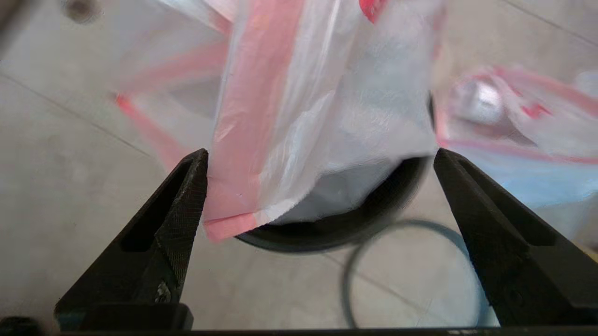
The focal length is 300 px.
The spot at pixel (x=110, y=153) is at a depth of 0.549 meters.
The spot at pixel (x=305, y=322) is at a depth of 0.512 meters.
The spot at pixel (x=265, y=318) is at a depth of 0.511 meters.
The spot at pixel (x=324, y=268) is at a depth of 0.522 meters.
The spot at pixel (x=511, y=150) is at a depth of 0.395 meters.
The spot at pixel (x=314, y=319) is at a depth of 0.512 meters.
